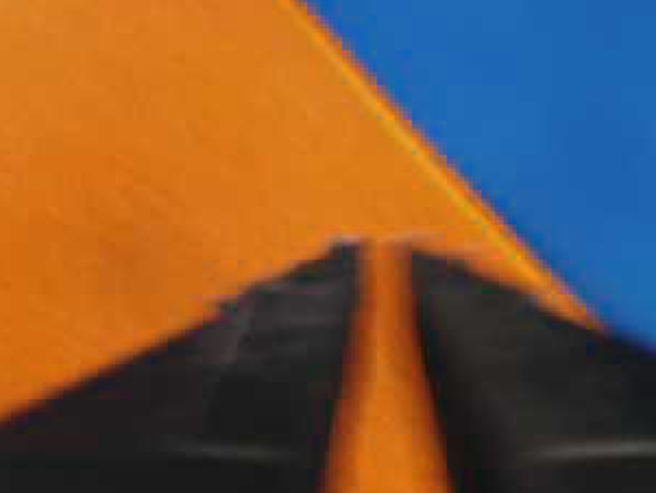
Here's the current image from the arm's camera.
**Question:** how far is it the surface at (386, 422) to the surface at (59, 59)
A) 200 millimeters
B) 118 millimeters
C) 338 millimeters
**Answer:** B

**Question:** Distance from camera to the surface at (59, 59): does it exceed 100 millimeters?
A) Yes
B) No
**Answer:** A

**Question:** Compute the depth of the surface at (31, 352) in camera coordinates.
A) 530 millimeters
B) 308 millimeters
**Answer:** B

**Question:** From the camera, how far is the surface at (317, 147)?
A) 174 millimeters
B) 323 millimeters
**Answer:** B

